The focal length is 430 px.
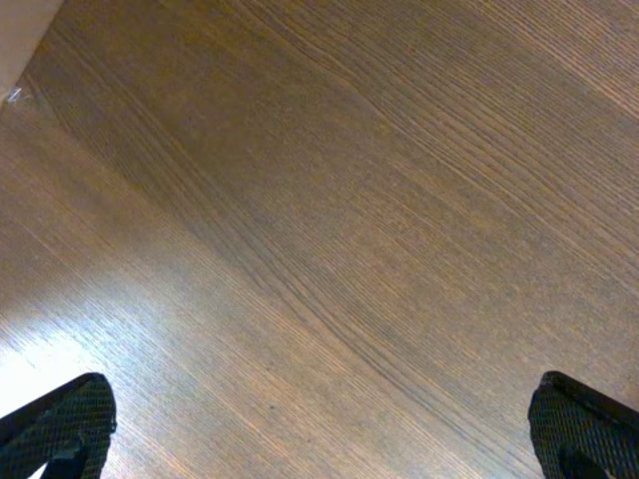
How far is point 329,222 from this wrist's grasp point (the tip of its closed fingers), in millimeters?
263

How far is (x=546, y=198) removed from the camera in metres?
0.319

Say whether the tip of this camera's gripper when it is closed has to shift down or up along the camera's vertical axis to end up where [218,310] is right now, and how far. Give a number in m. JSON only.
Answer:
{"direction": "down", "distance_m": 0.028}

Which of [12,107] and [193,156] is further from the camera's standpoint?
[12,107]

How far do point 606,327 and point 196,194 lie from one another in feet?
1.123

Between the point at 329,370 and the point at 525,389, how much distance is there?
0.503 feet

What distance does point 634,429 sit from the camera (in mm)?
65

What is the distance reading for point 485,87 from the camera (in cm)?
32.6

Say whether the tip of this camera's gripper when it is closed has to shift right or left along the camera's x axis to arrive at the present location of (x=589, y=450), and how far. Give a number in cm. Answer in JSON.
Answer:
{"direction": "right", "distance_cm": 4.6}

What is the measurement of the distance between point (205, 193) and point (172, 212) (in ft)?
0.116

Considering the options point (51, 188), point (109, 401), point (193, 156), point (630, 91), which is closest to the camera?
point (109, 401)

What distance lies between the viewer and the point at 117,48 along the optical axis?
38.9cm

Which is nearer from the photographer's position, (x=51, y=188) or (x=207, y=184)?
(x=207, y=184)

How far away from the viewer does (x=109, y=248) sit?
0.396 metres

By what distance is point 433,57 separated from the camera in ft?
1.094

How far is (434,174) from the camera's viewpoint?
1.101 ft

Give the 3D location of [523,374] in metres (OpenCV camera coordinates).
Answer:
(0.157, 0.104, 0.326)

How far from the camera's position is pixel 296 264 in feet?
1.183

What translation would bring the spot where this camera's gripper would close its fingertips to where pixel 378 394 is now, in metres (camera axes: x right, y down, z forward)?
(0.047, 0.092, 0.254)

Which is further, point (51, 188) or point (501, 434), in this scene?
point (51, 188)

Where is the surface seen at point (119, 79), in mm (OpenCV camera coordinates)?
(-179, -144, 389)

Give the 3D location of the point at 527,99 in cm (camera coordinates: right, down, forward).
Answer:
(15.7, -10.6, 32.0)

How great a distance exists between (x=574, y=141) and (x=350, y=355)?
23.8 cm

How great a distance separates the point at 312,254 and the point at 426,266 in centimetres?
9.3

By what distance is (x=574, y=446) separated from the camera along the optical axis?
0.079 meters

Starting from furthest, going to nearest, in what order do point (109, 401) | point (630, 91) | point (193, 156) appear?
point (193, 156) > point (630, 91) > point (109, 401)

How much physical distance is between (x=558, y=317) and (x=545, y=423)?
0.876ft
